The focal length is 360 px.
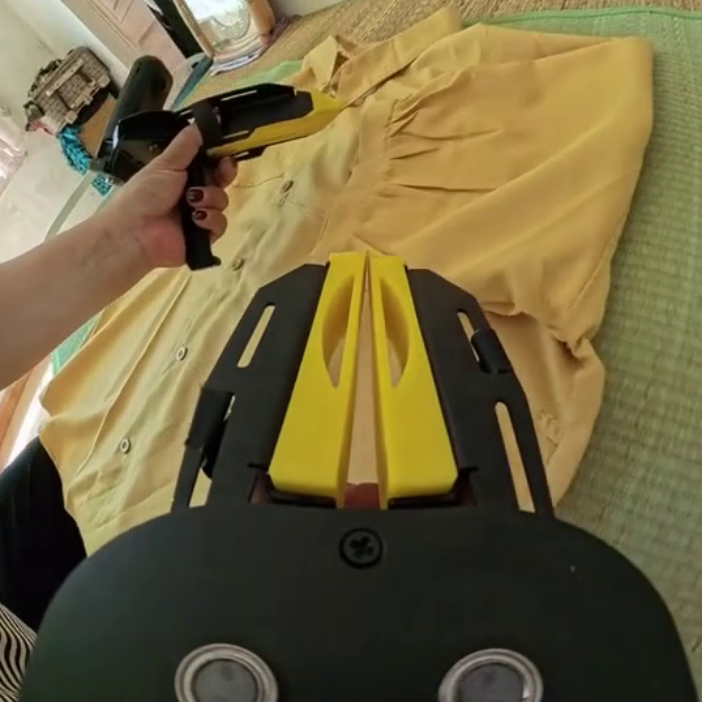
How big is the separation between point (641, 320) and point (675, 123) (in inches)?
6.48

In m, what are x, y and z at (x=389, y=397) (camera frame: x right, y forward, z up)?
(0.008, 0.078, -0.010)

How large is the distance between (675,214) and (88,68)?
9.071 feet

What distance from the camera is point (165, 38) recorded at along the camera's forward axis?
117.1 centimetres

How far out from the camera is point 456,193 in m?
0.256

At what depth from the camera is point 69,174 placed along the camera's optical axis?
7.424 feet

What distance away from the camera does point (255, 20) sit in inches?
25.62

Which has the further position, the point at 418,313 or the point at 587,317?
the point at 587,317

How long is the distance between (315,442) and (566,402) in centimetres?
16.0

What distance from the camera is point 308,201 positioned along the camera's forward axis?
34.7 centimetres

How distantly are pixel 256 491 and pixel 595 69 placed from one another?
1.199 feet

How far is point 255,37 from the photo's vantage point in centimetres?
71.8

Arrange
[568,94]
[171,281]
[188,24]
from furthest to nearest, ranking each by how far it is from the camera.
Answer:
[188,24] → [171,281] → [568,94]

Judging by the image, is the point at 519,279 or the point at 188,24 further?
the point at 188,24

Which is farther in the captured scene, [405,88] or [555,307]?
[405,88]

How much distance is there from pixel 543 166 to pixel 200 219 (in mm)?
247

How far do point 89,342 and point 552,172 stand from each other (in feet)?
2.098

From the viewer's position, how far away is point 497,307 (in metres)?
0.207

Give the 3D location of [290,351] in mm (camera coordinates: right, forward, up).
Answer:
(-14, 85, 0)

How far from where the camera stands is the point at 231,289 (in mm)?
364

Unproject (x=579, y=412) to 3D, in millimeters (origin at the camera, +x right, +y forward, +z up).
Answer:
(118, 170, -38)

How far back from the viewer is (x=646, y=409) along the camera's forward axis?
162 mm

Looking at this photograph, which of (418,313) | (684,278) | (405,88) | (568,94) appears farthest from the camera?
(405,88)
